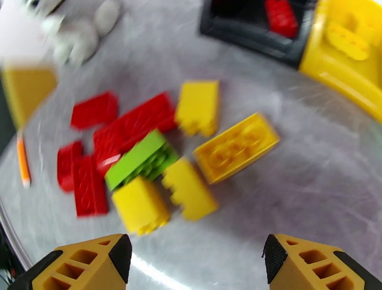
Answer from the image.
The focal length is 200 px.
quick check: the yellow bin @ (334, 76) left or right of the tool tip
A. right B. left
A. right
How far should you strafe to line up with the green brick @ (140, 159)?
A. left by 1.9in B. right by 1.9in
A. left by 1.9in
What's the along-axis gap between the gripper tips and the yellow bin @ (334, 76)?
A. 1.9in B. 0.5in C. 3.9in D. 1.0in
C. 3.9in
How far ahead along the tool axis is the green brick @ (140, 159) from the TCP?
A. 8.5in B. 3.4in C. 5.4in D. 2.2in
B. 3.4in
